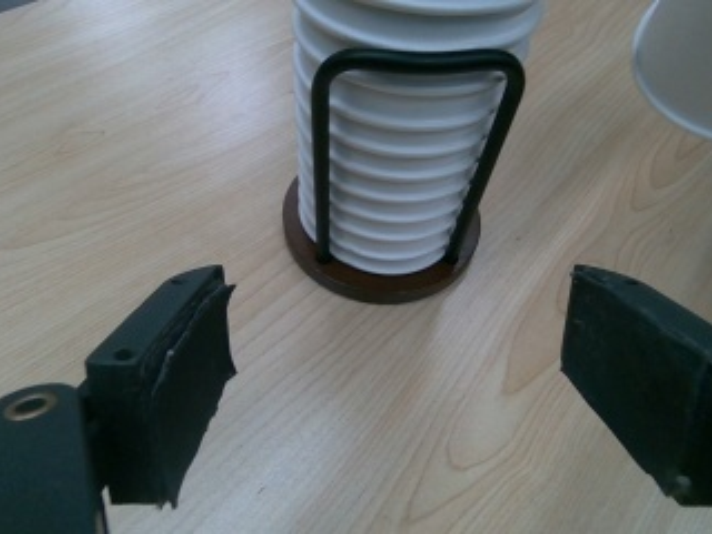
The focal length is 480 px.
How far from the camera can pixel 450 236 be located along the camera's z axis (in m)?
0.232

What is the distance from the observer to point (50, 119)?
0.303 metres

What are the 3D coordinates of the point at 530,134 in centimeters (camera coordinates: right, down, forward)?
(11.7, -8.9, 32.4)

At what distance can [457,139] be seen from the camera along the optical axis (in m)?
0.176

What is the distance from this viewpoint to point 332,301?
0.785 feet

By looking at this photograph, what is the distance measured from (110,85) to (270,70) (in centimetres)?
11.1

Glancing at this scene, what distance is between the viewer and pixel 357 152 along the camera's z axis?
0.181m

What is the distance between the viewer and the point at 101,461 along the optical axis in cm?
6.7

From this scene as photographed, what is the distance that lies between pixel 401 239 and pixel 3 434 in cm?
17.3

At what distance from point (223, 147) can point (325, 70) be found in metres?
0.166

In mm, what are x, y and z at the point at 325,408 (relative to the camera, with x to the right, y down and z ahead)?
(-13, 61, 208)

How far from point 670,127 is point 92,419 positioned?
39.3 cm

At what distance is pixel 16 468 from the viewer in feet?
0.168

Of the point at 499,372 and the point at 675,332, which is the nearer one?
the point at 675,332

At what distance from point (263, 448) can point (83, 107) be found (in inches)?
10.06

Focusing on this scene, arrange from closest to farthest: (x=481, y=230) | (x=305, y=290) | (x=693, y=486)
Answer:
(x=693, y=486) → (x=305, y=290) → (x=481, y=230)

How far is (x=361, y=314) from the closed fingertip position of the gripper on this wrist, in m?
0.124

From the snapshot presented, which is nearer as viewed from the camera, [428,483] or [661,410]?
[661,410]

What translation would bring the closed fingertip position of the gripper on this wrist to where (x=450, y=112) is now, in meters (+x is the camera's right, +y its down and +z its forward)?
(0.025, -0.059, 0.052)

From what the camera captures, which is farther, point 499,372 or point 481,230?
point 481,230

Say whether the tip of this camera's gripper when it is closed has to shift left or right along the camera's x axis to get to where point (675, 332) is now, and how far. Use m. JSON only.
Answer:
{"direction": "right", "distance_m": 0.040}

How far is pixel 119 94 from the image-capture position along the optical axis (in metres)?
0.321

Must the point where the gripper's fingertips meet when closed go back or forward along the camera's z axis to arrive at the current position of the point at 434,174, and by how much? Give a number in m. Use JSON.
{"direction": "forward", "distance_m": 0.072}

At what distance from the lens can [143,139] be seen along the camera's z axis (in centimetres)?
29.7

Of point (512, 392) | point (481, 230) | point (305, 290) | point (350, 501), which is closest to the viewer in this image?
point (350, 501)

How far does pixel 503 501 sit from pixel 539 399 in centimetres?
4.8

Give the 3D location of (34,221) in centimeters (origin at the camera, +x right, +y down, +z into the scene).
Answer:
(-17.4, -2.5, 25.4)
